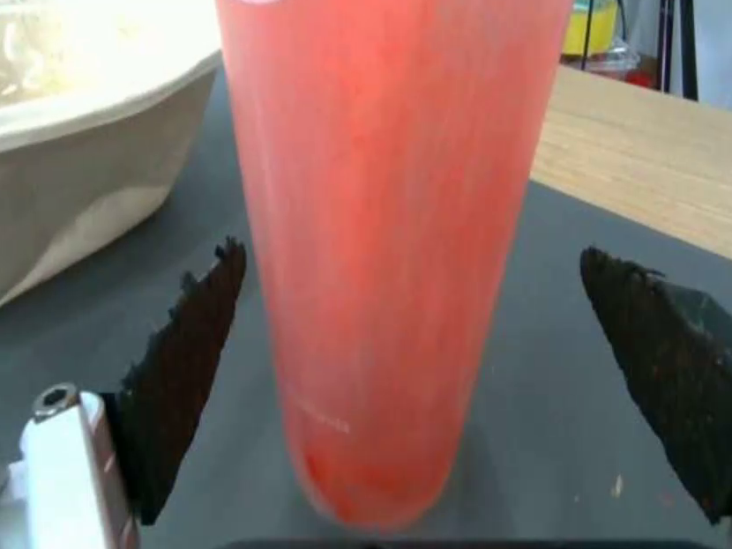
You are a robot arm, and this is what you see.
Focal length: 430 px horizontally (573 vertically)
The spot at (319, 478): less than 9 centimeters from camera? (yes/no) -> no
Could you tell me how far apart the spot at (578, 192) and the spot at (722, 387) really are? -> 19.0 centimeters
Distance of the spot at (578, 192) from the lens? -> 25.0 centimeters
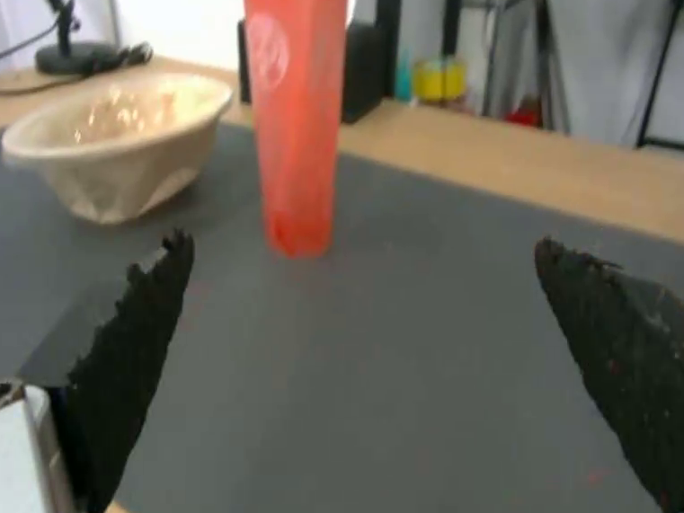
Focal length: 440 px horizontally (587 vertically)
The spot at (253, 406): less than 41 centimeters from camera? (yes/no) -> yes
Could you tell me how far apart the spot at (473, 33) and the spot at (465, 194) really are? -> 132.5 centimeters
Distance of the spot at (678, 267) from the lens? -> 36.8 centimeters
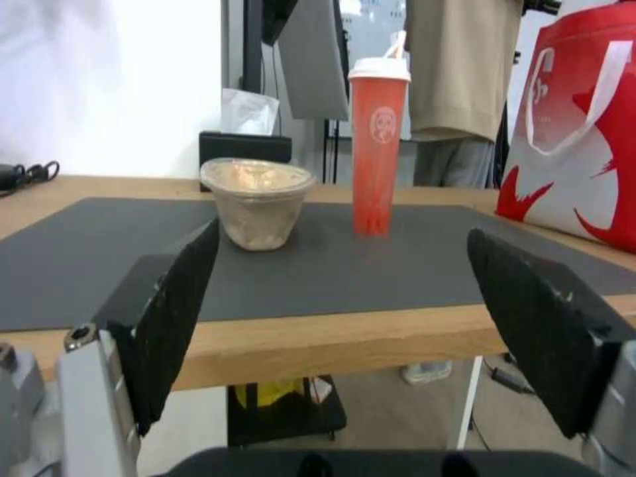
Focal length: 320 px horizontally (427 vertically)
The spot at (58, 298): less than 50 centimeters from camera? (yes/no) -> yes
Could you tell me how far apart the spot at (416, 52) and the spot at (493, 222) really are? -> 88.9 centimeters
Distance of the spot at (317, 18) from the lens? -> 171.0 centimeters
